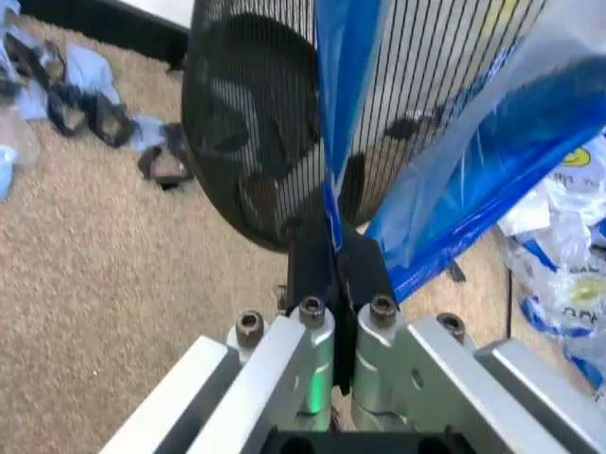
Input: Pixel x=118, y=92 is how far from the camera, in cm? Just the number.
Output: 40.0
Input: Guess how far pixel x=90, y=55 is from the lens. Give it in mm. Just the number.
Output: 381
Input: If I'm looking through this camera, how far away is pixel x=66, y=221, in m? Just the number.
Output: 0.307
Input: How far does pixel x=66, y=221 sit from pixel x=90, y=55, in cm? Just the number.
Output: 17.5
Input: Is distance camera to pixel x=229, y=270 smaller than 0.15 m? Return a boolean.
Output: false
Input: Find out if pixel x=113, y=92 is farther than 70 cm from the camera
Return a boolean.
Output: false
